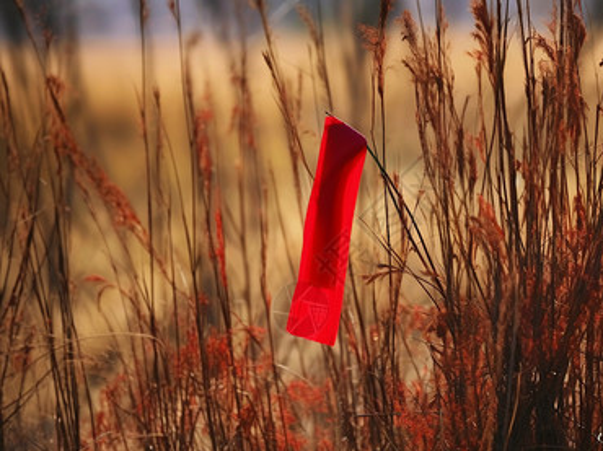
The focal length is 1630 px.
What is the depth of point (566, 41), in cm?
112.7
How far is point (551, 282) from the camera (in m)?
1.124
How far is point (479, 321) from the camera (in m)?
1.131
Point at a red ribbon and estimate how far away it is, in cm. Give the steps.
Position in the image: (328, 235)
Edge pixels: (312, 339), (344, 124)
Span in pixels = sqrt((344 - 312)^2 + (339 - 124)^2) = 217 px
Real span ≈ 15.0 cm
Distance = focal length * real span / span in pixels = 1630 * 15.0 / 217 = 112.7 cm
